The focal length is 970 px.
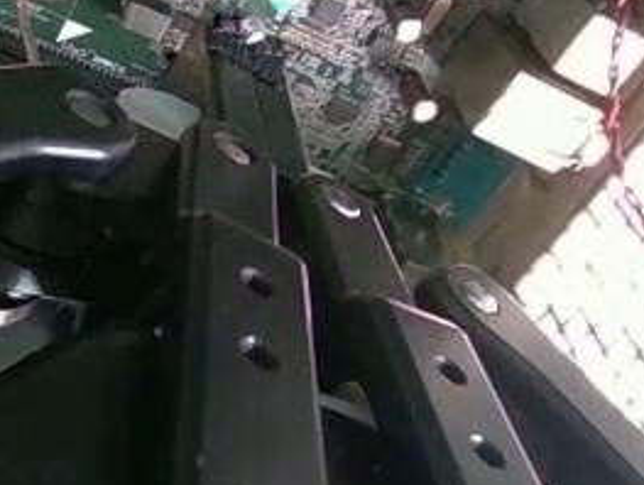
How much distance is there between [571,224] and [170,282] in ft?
0.451

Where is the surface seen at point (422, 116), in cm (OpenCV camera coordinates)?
(2.2, -2.9, 22.5)

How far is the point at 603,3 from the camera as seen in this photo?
20.1cm

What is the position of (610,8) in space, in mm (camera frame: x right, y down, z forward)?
(57, -47, 201)

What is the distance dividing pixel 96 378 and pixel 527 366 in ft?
0.175

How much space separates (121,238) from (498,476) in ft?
0.165

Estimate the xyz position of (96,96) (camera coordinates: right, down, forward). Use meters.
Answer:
(-0.028, -0.018, 0.117)

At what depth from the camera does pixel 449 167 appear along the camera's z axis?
243mm

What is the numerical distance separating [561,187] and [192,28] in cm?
8.8

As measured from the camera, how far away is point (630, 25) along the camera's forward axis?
0.203 metres

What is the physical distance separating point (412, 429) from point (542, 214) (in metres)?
0.143

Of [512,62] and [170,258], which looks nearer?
[170,258]

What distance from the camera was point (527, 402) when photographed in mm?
113

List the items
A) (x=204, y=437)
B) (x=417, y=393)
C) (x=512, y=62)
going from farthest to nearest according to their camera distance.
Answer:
(x=512, y=62), (x=417, y=393), (x=204, y=437)

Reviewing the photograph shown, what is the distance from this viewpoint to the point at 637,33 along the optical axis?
20.2 centimetres

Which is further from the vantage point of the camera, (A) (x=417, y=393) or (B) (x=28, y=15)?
(B) (x=28, y=15)

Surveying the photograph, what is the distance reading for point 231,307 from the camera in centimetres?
9.0

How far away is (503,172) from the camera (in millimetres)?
238

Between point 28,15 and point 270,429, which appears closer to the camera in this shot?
point 270,429

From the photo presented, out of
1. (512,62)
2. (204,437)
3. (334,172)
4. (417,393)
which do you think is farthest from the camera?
(334,172)

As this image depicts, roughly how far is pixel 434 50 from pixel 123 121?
0.127 m

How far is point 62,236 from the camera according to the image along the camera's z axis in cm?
10.9

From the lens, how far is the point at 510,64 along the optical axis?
207 mm
